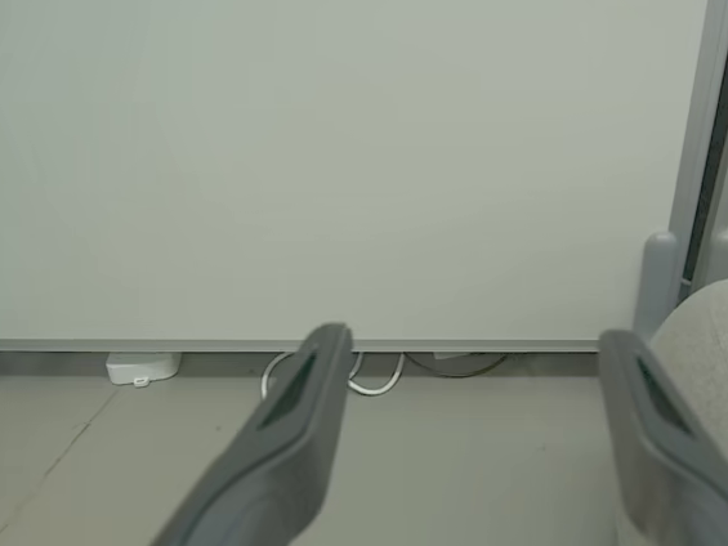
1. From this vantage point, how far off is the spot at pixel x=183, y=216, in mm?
~819 mm.
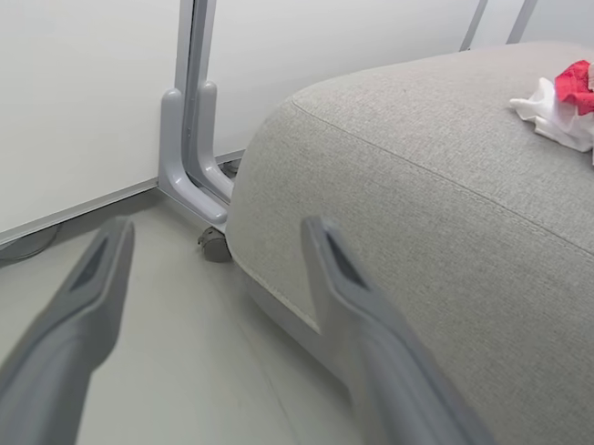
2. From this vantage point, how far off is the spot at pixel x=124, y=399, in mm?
~523 mm.
